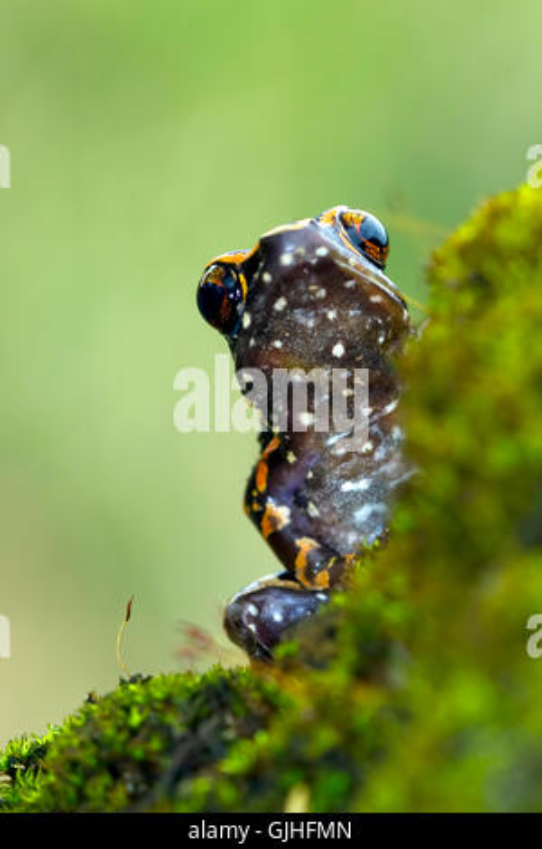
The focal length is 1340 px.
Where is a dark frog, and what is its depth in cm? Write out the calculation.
Pixel: (309, 463)
Edge pixels: (266, 658), (324, 214)
Size in the image = √((324 - 266)² + (658 - 214)²) = 448 px
Real size ≈ 3.7 cm
Distance from the camera = focal length · real size / size in the image = 1340 · 3.7 / 448 = 11.1 cm
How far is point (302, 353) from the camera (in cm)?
11.0
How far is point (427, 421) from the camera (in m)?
0.070
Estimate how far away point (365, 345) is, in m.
0.109
